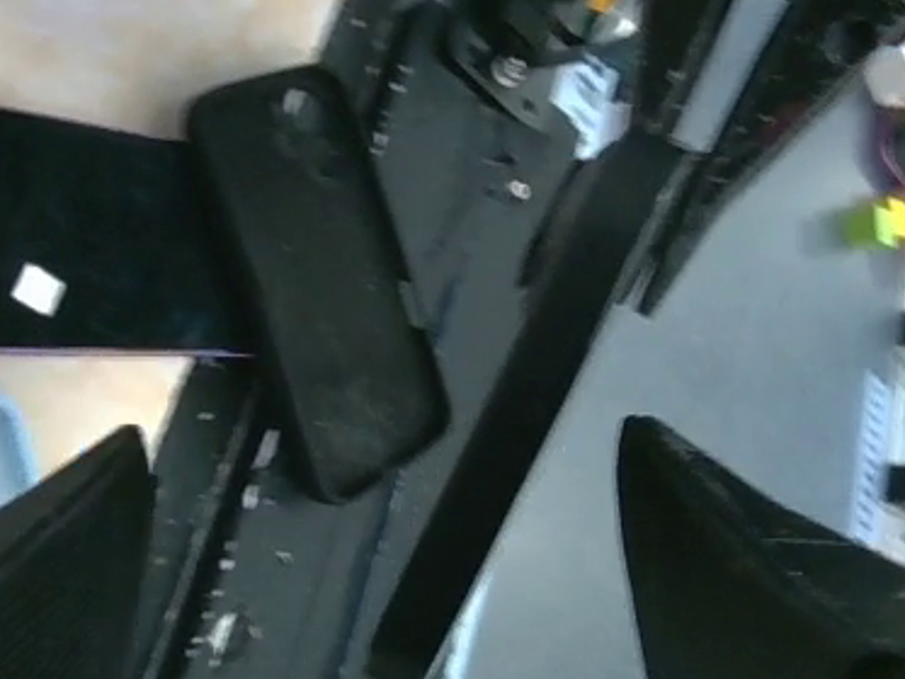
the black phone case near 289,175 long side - 15.0 cm.
